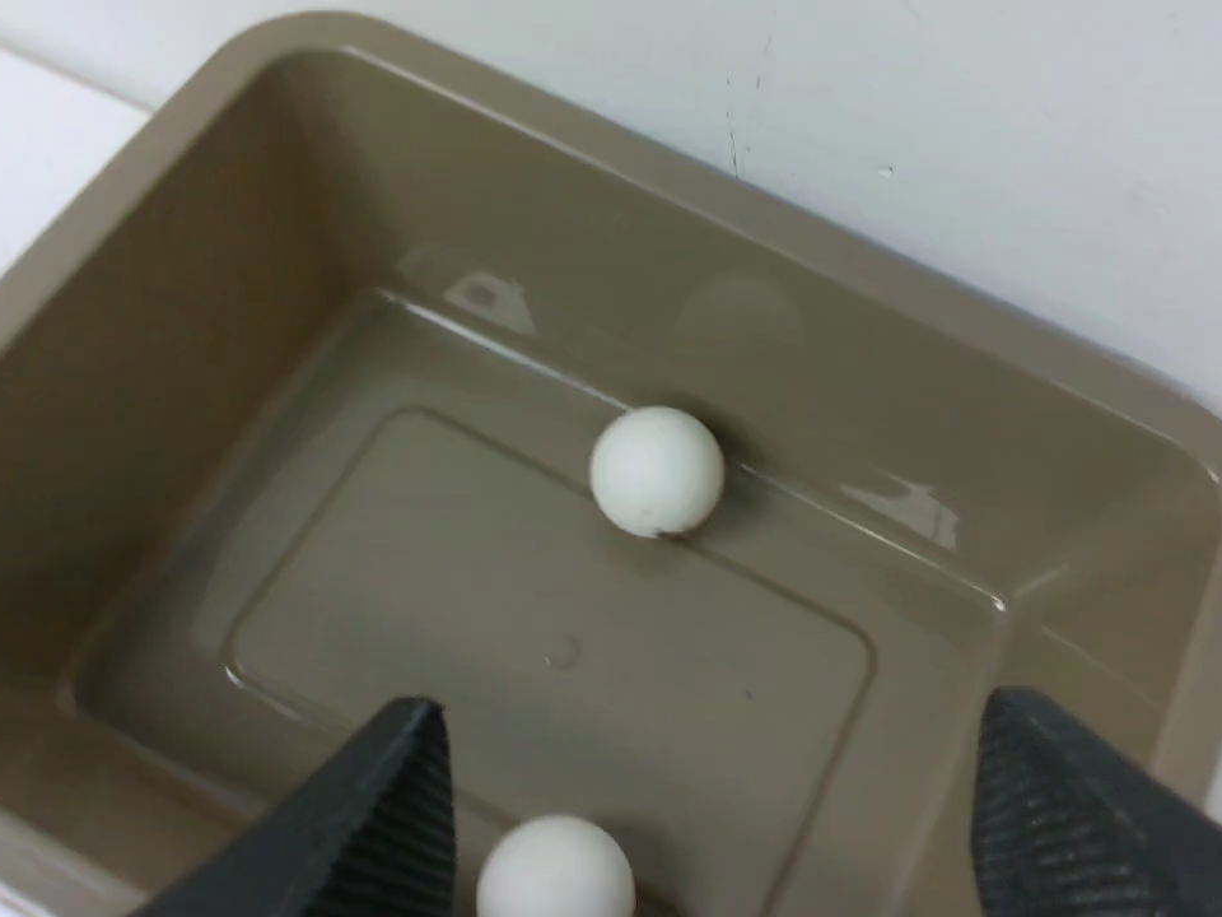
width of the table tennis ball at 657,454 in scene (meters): 0.04
